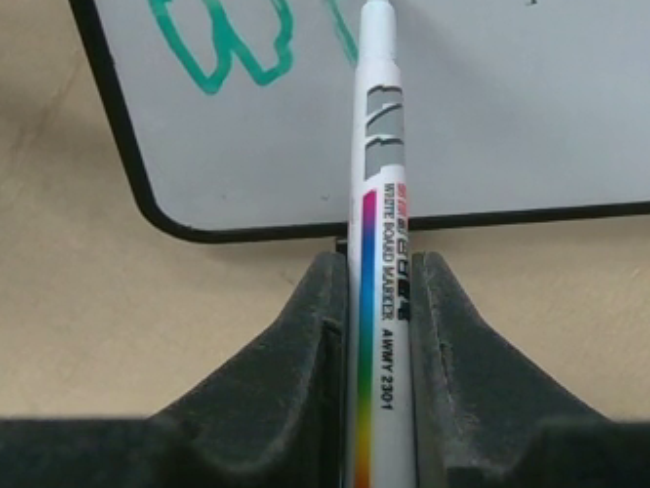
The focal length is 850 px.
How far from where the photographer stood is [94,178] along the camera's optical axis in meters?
0.29

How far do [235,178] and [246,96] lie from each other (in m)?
0.03

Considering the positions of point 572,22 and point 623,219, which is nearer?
point 572,22

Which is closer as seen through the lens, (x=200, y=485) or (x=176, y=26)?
(x=200, y=485)

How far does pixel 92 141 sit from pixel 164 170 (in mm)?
66

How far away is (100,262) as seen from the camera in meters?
0.29

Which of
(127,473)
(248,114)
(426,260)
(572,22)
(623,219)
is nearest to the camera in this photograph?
(127,473)

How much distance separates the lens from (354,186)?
154 mm

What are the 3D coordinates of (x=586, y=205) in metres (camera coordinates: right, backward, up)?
(0.081, -0.255, 0.012)

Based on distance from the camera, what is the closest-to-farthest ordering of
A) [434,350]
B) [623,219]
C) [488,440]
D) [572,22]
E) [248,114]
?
[488,440] → [434,350] → [572,22] → [248,114] → [623,219]

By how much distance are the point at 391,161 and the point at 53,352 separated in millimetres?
178

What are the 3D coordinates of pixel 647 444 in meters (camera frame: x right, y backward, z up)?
(0.013, -0.034, -0.008)

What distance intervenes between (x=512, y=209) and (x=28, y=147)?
0.542 feet

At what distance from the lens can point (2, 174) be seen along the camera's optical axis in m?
0.30

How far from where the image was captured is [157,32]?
8.10 inches

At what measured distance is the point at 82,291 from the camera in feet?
0.96

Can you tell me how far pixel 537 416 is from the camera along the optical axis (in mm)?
78

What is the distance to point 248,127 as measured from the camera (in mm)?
230

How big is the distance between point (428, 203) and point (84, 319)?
0.406 ft

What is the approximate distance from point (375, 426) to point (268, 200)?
0.14 metres

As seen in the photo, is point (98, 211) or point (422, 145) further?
point (98, 211)

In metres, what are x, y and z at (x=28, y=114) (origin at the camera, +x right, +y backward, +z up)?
(-0.101, -0.297, 0.045)

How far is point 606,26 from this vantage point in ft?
0.68
